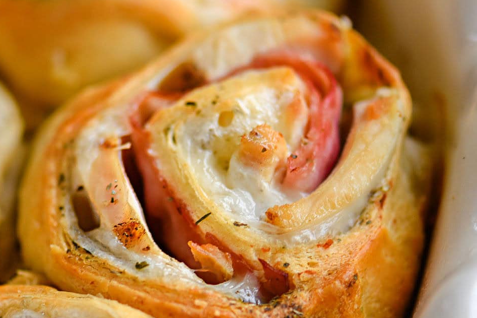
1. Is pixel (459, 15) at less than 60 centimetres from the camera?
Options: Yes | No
Yes
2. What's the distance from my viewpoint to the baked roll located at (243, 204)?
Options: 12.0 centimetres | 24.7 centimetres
24.7 centimetres
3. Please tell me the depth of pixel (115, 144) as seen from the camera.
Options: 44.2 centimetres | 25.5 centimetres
25.5 centimetres
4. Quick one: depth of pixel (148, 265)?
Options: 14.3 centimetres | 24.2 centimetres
24.2 centimetres
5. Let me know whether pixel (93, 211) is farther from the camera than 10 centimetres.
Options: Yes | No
Yes
